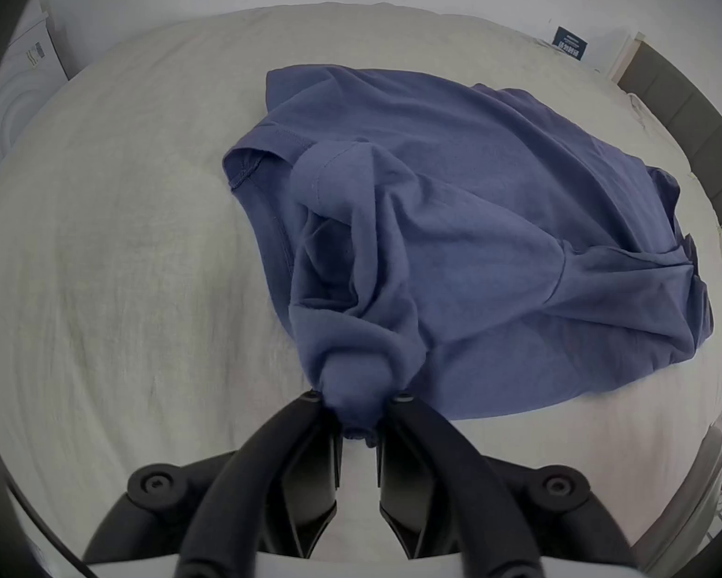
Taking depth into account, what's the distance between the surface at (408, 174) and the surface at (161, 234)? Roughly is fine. They're about 155 millimeters apart.
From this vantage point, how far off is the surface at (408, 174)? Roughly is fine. 127 millimeters.
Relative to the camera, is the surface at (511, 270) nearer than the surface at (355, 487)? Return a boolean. False
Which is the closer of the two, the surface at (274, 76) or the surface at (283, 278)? It looks like the surface at (283, 278) is nearer.
